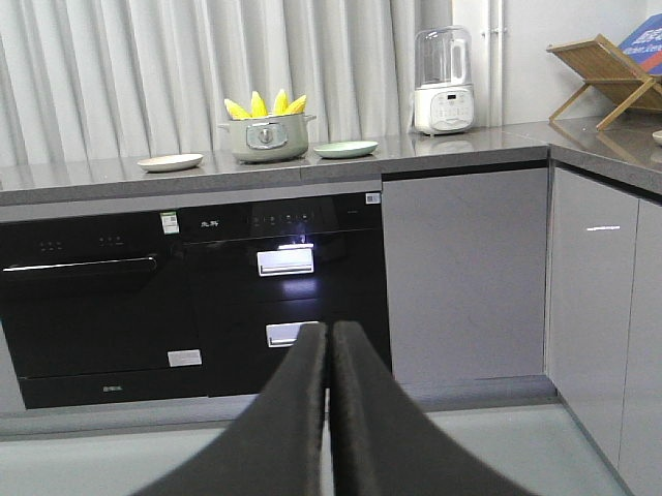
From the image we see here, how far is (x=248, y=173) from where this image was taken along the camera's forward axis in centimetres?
141.8

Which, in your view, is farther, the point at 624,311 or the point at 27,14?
the point at 27,14

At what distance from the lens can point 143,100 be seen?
2014 mm

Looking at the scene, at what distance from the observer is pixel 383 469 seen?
0.063 metres

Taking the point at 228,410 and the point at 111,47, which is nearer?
the point at 228,410

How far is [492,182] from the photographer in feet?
4.687

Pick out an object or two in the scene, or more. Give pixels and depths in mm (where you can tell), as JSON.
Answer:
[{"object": "white blender", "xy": [443, 83], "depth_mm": 1809}, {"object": "corn", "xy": [257, 105], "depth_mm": 1647}, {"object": "cream plate", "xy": [171, 162]}, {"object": "green plate", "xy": [345, 149]}, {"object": "pale green pot", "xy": [267, 137], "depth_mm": 1478}, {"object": "grey countertop", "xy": [455, 155], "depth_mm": 1402}]

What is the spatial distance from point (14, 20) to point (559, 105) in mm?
2053

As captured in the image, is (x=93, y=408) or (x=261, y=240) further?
(x=93, y=408)

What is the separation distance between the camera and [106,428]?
65.83 inches

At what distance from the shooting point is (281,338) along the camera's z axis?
158.1 centimetres

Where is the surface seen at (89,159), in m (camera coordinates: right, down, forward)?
(-0.964, -0.291, 2.053)

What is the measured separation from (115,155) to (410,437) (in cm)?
220.3

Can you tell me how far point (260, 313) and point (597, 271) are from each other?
918 mm

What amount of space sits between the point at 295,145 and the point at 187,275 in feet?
1.643

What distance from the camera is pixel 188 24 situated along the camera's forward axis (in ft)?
6.338

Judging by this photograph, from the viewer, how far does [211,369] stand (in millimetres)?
1609

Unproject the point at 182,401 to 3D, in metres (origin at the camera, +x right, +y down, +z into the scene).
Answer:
(-0.476, 0.541, 1.646)
